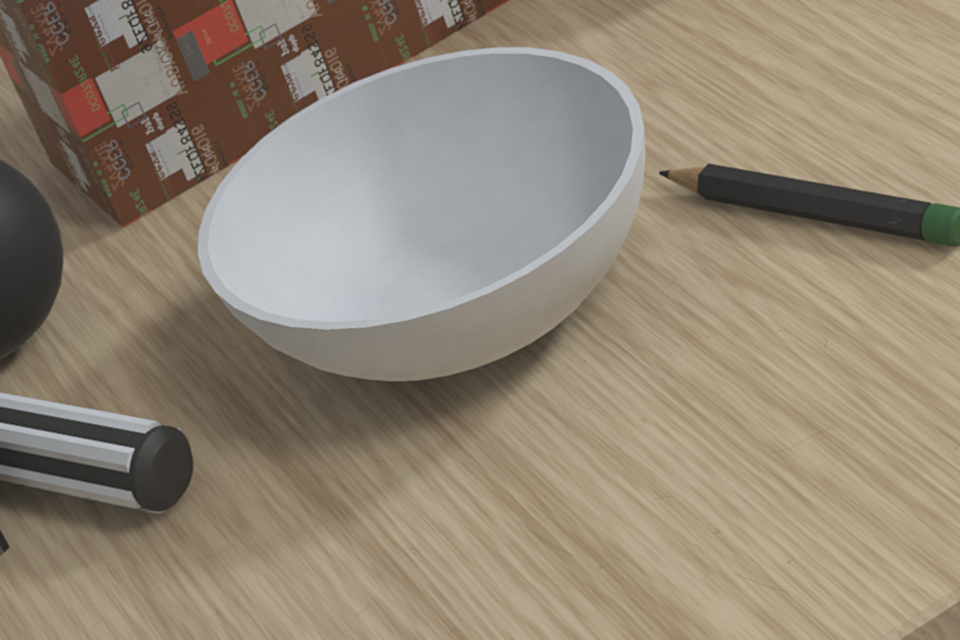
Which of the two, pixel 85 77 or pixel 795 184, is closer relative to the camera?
pixel 795 184

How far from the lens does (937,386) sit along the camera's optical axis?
2.028ft

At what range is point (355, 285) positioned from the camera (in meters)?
0.719

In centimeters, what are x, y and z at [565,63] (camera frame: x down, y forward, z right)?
(-7.3, 70.7, 2.4)

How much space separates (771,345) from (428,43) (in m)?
0.222

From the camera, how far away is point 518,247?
0.712 metres

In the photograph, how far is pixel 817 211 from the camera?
2.232 ft

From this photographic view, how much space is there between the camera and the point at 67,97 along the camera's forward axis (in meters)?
0.763

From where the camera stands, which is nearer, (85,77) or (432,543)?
(432,543)

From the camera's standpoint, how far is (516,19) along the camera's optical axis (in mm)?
825

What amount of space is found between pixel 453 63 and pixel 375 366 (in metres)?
0.120

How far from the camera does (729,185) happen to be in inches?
27.48

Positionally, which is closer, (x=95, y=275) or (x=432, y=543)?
(x=432, y=543)

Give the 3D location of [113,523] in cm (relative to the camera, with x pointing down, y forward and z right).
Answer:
(5.5, 67.2, -10.0)

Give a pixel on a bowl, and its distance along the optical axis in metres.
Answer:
[430, 213], 0.732 metres

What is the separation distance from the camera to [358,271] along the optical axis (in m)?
0.723

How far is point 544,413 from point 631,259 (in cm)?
6.6

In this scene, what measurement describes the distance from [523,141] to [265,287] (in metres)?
0.089
